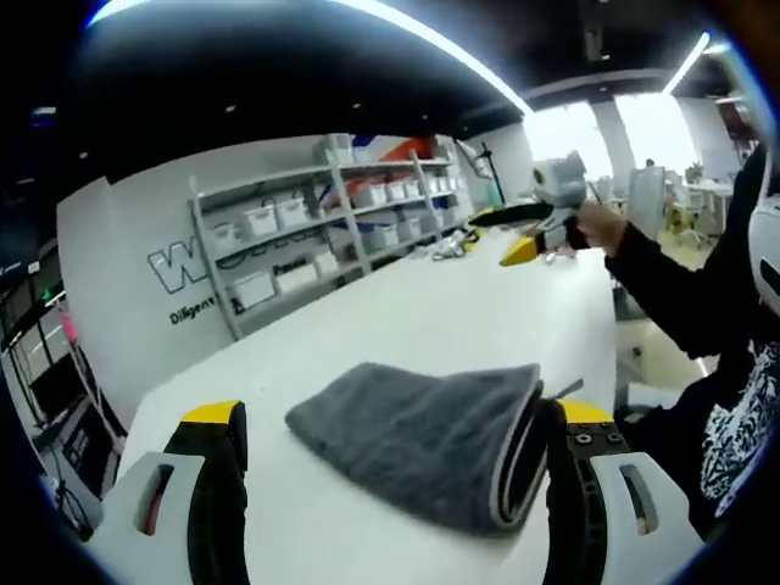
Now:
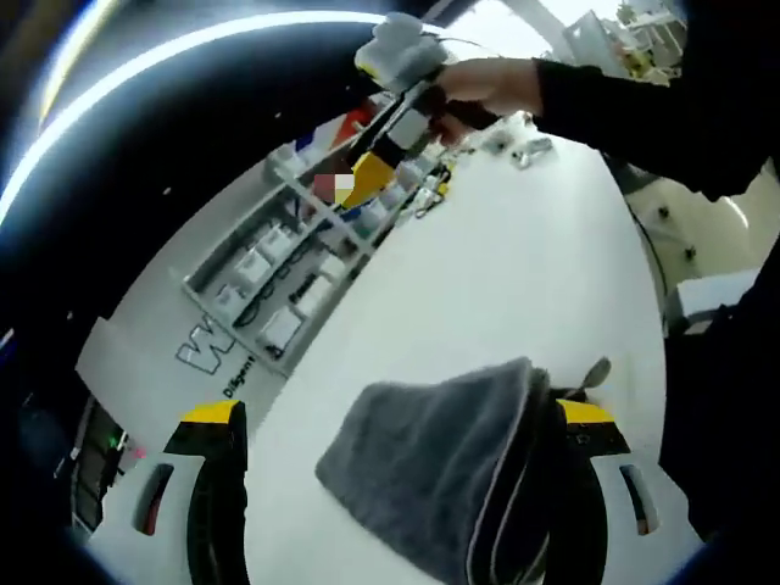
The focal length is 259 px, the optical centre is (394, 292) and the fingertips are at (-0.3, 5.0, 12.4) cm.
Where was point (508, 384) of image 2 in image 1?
[521, 378]
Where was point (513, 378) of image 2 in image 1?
[525, 374]
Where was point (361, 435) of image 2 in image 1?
[355, 395]
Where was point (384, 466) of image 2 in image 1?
[380, 421]
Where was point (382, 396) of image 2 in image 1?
[384, 372]
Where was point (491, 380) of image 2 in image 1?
[504, 376]
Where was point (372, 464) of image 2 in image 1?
[365, 419]
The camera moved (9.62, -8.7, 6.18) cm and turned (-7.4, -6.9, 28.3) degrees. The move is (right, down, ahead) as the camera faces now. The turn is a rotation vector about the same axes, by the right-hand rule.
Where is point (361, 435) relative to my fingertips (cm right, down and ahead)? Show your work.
Match in image 1: (355, 395)
Lens distortion: too large to triangulate
Depth ≈ 30.7 cm
Right of the camera ≈ -4.5 cm
Down from the camera ≈ 19.3 cm
Offset = (right, down, depth) - fingertips = (-4.5, 19.3, 30.7) - (-0.3, 5.0, 12.4) = (-4.2, 14.3, 18.3) cm
Is that point where the fingertips would close? no
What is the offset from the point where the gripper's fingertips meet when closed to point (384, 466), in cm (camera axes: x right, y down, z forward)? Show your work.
Match in image 1: (380, 421)
Lens distortion: too large to triangulate
Depth ≈ 23.2 cm
Right of the camera ≈ -1.1 cm
Down from the camera ≈ 18.7 cm
Offset = (right, down, depth) - fingertips = (-1.1, 18.7, 23.2) - (-0.3, 5.0, 12.4) = (-0.8, 13.7, 10.8) cm
Is that point where the fingertips would close? no
